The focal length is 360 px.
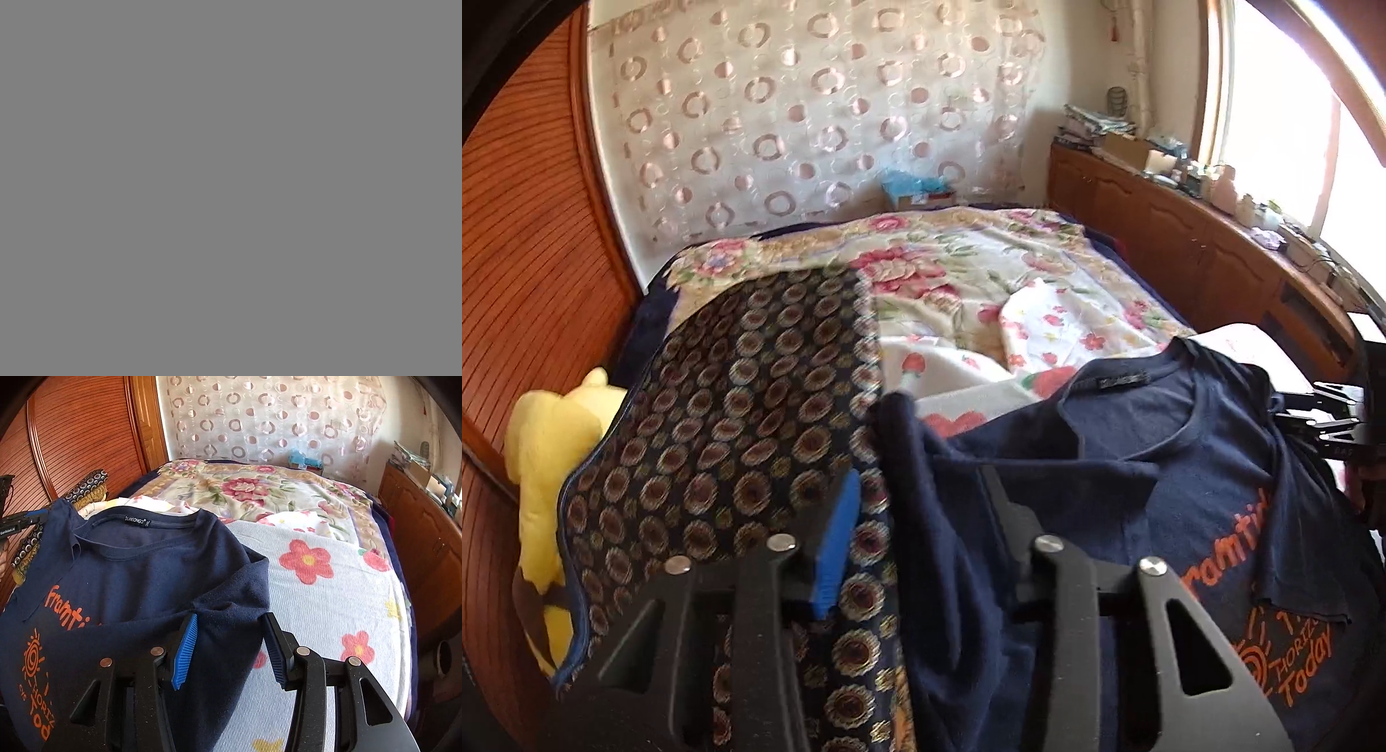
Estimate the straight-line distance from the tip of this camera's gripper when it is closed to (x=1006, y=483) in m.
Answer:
0.059

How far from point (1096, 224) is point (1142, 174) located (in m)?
0.410

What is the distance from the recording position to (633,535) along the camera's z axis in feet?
0.346

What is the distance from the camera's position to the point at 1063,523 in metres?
0.168

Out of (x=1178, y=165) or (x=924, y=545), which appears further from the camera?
(x=1178, y=165)

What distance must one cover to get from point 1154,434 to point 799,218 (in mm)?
1818

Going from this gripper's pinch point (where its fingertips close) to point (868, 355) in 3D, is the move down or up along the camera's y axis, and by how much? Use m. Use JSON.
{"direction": "up", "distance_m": 0.052}

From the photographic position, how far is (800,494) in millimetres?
119

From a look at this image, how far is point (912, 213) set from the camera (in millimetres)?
1144

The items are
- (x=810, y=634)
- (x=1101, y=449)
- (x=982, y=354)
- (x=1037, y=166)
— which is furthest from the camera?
(x=1037, y=166)

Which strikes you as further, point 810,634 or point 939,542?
point 939,542

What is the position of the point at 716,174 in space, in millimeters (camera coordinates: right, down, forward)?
(-948, -1032, 1286)

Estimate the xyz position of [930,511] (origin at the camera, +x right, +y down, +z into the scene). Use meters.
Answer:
(0.005, 0.044, 0.123)

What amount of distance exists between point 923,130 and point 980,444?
1.814m

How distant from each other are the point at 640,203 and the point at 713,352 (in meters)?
1.870

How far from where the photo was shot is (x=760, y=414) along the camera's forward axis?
0.485 feet

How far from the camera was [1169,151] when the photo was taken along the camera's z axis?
112.5cm

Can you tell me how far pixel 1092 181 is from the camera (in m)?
1.469

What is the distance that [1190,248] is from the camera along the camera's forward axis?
1.048 metres

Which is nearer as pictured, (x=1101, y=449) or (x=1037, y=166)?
(x=1101, y=449)

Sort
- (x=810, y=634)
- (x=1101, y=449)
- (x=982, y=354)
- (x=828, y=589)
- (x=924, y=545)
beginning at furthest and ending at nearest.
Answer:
1. (x=982, y=354)
2. (x=1101, y=449)
3. (x=924, y=545)
4. (x=810, y=634)
5. (x=828, y=589)

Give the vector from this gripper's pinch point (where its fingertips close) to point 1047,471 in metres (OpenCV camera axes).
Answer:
(0.066, 0.006, 0.037)

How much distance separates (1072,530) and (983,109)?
77.13 inches

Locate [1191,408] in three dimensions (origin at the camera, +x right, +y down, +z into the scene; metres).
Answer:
(0.223, 0.015, 0.224)

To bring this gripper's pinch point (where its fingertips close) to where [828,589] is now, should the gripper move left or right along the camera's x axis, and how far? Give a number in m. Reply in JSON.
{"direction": "left", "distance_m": 0.019}

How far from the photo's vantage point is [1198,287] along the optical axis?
3.498ft

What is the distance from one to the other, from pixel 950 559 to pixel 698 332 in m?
0.194
